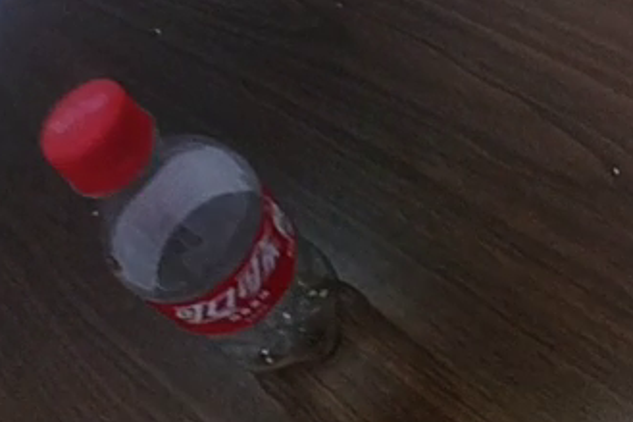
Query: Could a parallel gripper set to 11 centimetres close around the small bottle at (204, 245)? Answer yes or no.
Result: yes
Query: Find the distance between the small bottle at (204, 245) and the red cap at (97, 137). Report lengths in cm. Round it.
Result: 5 centimetres
